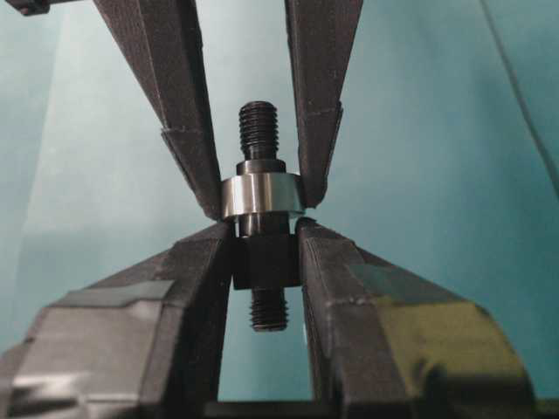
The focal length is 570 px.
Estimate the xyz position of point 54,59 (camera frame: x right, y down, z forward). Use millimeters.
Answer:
(-180, -128, 461)

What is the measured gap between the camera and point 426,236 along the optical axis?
0.339 metres

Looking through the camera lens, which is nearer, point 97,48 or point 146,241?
point 146,241

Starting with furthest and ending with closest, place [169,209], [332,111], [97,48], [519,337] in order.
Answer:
1. [97,48]
2. [169,209]
3. [519,337]
4. [332,111]

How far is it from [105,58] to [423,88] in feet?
0.816

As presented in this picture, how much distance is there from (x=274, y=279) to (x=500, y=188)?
240mm

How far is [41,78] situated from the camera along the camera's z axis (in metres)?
0.452

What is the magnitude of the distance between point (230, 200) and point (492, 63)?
12.13 inches

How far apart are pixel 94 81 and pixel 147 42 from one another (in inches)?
13.05

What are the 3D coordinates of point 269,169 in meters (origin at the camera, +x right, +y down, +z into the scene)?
(-0.002, -0.014, 0.163)

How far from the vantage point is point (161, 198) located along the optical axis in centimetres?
37.7

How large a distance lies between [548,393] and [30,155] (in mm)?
366

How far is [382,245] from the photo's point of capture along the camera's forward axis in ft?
1.115

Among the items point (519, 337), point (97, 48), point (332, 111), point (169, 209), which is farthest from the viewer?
point (97, 48)

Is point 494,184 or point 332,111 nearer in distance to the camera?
point 332,111

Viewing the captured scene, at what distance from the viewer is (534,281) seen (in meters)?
0.317

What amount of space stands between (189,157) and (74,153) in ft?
0.948

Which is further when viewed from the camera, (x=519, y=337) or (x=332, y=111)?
(x=519, y=337)

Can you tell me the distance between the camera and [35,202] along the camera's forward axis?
391mm

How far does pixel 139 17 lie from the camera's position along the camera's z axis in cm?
13.3

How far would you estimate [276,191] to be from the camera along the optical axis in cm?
16.0

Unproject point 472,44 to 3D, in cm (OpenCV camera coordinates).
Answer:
(14.2, -12.6, 41.2)

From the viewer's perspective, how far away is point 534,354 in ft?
0.971
